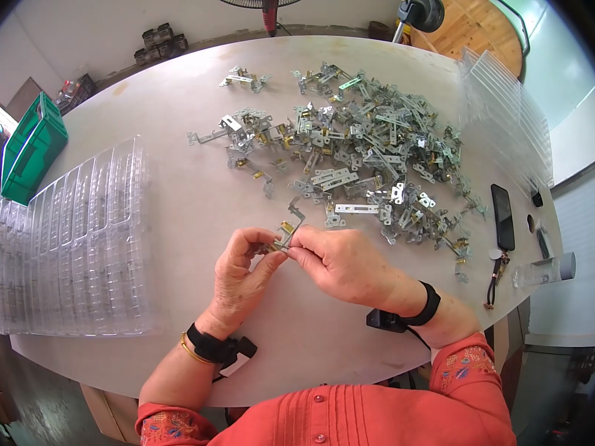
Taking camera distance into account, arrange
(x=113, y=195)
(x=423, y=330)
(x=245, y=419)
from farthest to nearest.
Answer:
(x=113, y=195) → (x=423, y=330) → (x=245, y=419)

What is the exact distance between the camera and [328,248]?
0.244 m

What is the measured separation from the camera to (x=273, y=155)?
0.405 meters

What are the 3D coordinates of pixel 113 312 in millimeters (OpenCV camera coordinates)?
(-293, 141, 258)

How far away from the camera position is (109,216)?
0.301 meters

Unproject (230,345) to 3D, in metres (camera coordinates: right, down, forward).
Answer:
(-0.094, 0.176, 0.286)

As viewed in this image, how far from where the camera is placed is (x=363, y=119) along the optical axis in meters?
0.372

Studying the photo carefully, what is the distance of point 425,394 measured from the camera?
196 millimetres

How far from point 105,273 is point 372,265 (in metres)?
0.410

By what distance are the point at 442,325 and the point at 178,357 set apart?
1.221ft

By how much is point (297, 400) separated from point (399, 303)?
0.581 feet

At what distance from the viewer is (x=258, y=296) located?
28.2 cm

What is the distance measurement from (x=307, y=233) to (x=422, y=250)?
0.250 metres

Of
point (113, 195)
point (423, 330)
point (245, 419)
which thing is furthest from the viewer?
point (113, 195)

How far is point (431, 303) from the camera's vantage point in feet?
0.817

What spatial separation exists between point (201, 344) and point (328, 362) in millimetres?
204

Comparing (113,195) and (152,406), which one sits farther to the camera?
(113,195)

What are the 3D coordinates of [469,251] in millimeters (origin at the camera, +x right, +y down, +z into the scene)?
(342, 52, 357)

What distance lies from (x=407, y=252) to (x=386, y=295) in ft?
0.560

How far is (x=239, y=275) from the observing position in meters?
0.274

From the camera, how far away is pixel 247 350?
0.289 m

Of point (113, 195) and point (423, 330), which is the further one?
point (113, 195)
